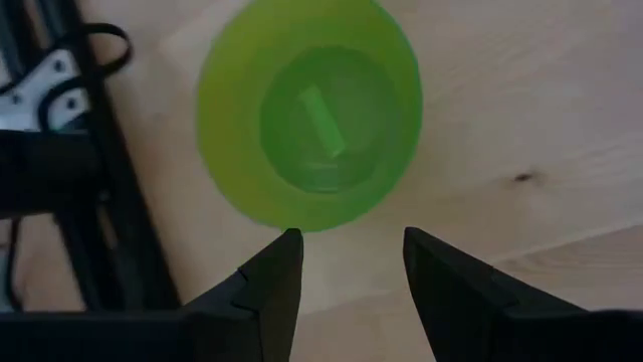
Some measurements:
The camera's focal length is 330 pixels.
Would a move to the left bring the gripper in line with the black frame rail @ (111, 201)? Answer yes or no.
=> yes
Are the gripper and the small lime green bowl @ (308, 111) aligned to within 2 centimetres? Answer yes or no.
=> no
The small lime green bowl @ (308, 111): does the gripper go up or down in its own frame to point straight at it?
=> up
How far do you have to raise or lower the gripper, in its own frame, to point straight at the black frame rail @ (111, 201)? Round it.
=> down 4 centimetres
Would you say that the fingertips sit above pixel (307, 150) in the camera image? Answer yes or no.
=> no
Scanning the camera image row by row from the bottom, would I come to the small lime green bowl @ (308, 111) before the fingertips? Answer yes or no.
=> no
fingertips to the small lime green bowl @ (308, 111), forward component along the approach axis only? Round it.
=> about 11 centimetres
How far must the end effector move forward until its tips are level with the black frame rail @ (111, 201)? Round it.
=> about 12 centimetres
